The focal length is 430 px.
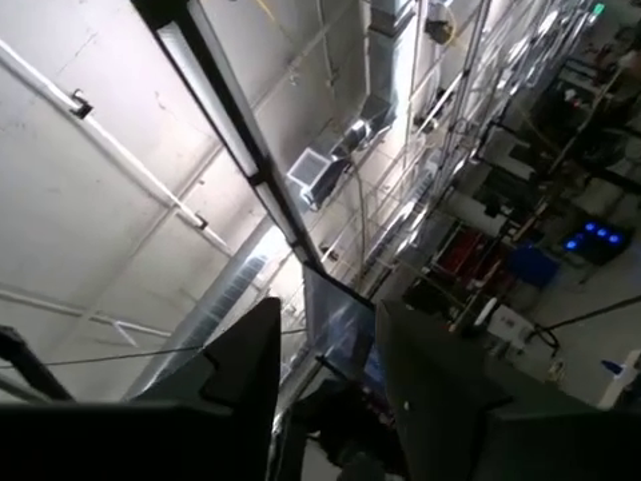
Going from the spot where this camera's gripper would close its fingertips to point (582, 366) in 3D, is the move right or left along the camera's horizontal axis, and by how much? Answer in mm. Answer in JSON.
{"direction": "right", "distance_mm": 2166}

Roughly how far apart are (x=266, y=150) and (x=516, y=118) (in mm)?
4474

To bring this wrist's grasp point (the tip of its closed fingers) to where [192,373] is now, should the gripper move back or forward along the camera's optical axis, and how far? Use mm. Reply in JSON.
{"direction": "back", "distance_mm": 43}

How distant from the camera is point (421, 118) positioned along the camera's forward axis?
5.770 metres

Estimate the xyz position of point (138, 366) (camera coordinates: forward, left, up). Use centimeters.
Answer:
(400.6, 173.3, -120.0)

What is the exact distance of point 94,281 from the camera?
3.053 meters

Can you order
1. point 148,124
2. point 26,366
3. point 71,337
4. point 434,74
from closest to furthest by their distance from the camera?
point 26,366 < point 148,124 < point 71,337 < point 434,74

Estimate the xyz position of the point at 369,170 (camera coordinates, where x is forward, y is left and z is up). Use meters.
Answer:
(5.503, -0.597, 0.874)

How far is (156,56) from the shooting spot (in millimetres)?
2559

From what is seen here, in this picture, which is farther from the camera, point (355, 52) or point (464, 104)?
point (464, 104)

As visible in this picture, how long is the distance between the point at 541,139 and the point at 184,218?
13.530ft

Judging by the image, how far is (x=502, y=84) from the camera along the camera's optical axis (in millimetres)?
5737

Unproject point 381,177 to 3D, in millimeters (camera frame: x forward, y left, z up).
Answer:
(5736, -777, 823)

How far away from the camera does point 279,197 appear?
2.880m

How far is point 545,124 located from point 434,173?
4.541 ft

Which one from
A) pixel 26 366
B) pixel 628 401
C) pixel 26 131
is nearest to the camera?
pixel 628 401

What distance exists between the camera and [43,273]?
2.652 metres

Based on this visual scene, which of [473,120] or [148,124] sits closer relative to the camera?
[148,124]

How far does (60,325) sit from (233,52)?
2287 millimetres

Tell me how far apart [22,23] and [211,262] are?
8.792ft

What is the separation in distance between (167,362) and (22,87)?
2.637 meters

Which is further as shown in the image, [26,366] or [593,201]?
[593,201]

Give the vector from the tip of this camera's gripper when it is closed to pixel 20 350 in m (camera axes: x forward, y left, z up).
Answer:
(0.776, 0.648, -0.218)

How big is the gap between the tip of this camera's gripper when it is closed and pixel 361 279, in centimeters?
590.2

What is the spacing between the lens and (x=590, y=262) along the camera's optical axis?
193.12 inches

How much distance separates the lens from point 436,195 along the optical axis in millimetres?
5964

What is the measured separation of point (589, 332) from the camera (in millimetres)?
4067
